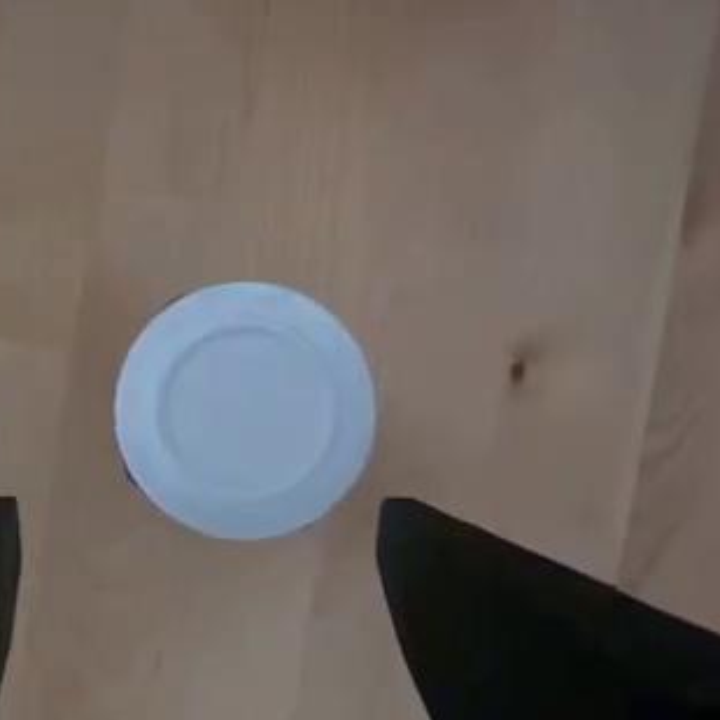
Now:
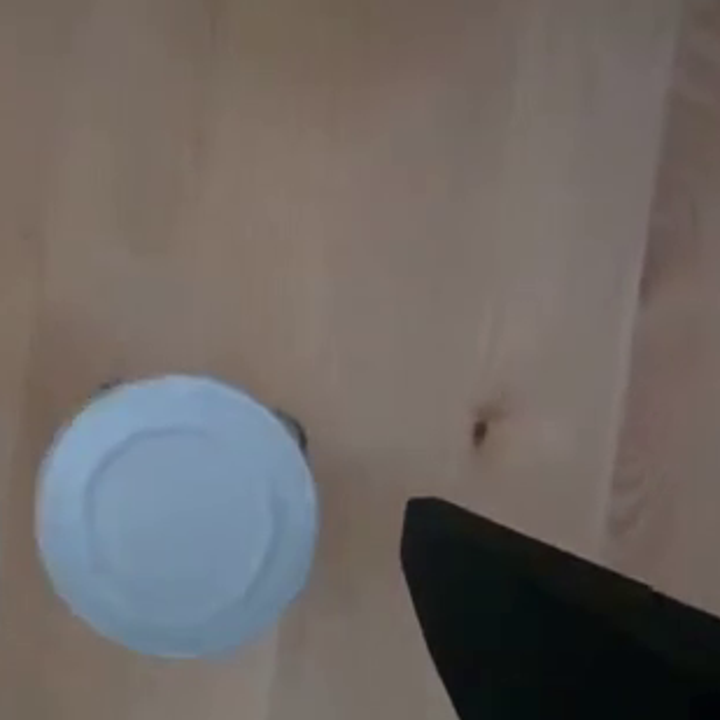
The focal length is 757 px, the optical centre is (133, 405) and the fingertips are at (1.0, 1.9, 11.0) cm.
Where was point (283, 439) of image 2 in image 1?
[348, 343]
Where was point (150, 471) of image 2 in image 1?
[222, 369]
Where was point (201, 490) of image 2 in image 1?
[270, 386]
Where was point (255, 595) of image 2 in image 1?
[313, 482]
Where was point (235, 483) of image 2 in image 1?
[302, 381]
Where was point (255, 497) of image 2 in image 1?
[320, 394]
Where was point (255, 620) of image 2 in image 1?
[309, 509]
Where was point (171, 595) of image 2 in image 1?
[237, 479]
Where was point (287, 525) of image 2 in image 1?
[348, 419]
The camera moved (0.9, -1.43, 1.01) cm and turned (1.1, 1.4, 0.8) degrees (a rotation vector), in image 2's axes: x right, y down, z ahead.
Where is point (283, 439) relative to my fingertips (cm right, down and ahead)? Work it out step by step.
Same point in image 1: (348, 343)
Lens distortion: small
Without the rotation = (348, 343) rotated by (-1.1, -1.4, -0.8) degrees = (327, 355)
Shift in y = 355 - 439 = -84 px
Pixels from centre = 355 - 405 = -50 px
Depth = (focal length * move down - pixels from centre * move ahead) / shift = (757 * (-1.43) - (-50) * 1.01) / (-84) = (-1082.51 - (-50.5)) / (-84) = -1032.01 / (-84) = 12.3 cm
Right of the camera = (x - centre x) * depth / focal length = (283 - 133) * 12.3 / 757 = 2.4 cm
Down from the camera = (y - centre y) * depth / focal length = (439 - 405) * 12.3 / 757 = 0.6 cm
Offset = (right, down, depth) - fingertips = (2.4, 0.6, 12.3) - (1.0, 1.9, 11.0) = (1.4, -1.3, 1.3) cm
Is that point where the fingertips would close? no
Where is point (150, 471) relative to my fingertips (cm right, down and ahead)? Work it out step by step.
Same point in image 1: (222, 369)
Lens distortion: small
Without the rotation = (222, 369) rotated by (-1.1, -1.4, -0.8) degrees = (203, 383)
Shift in y = 383 - 471 = -88 px
Pixels from centre = 383 - 405 = -22 px
Depth = (focal length * move down - pixels from centre * move ahead) / shift = (757 * (-1.43) - (-22) * 1.01) / (-88) = (-1082.51 - (-22.22)) / (-88) = -1060.29 / (-88) = 12.0 cm
Right of the camera = (x - centre x) * depth / focal length = (150 - 133) * 12.0 / 757 = 0.3 cm
Down from the camera = (y - centre y) * depth / focal length = (471 - 405) * 12.0 / 757 = 1.0 cm
Offset = (right, down, depth) - fingertips = (0.3, 1.0, 12.0) - (1.0, 1.9, 11.0) = (-0.7, -0.9, 1.0) cm
Is that point where the fingertips would close? maybe
